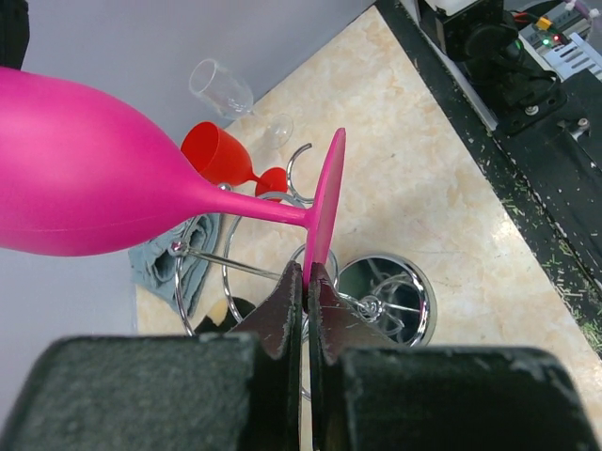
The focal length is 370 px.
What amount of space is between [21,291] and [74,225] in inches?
26.25

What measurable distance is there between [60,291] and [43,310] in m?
0.046

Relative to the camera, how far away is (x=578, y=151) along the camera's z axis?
38.8 centimetres

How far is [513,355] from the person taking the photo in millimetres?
33

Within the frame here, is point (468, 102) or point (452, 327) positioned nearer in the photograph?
point (452, 327)

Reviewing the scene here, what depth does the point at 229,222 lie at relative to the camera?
0.681 meters

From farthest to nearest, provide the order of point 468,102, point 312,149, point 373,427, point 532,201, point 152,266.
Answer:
point 152,266 > point 312,149 > point 468,102 > point 532,201 > point 373,427

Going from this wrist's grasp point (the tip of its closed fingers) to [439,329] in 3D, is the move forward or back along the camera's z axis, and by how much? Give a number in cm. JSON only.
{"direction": "forward", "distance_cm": 27.6}

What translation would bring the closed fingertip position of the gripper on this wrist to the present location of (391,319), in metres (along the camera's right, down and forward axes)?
(0.103, 0.094, 0.293)

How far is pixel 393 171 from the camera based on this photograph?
0.515 m

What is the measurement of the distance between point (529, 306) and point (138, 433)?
0.434m

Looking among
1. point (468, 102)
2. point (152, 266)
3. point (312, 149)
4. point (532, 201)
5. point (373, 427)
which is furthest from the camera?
point (152, 266)

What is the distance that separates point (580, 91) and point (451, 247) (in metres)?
0.219

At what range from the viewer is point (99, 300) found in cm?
73.5

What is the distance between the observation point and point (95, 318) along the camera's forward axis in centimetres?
71.0

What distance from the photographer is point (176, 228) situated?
68.9cm

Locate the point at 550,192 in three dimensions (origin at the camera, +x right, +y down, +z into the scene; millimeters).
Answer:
(266, -37, 395)

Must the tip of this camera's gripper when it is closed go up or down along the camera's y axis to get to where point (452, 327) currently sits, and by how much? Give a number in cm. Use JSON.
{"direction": "down", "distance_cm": 9.7}

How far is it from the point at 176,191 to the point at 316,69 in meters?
0.588

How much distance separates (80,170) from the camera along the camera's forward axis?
0.404 ft

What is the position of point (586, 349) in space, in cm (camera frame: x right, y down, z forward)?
(26.6, 11.7, 34.5)

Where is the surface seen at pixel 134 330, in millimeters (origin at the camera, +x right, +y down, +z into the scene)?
(-356, 217, 761)

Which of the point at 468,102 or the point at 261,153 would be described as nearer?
the point at 468,102

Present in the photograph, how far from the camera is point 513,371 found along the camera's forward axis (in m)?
0.032

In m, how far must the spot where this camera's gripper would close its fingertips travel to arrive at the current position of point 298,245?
0.427

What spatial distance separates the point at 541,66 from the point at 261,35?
0.476 meters
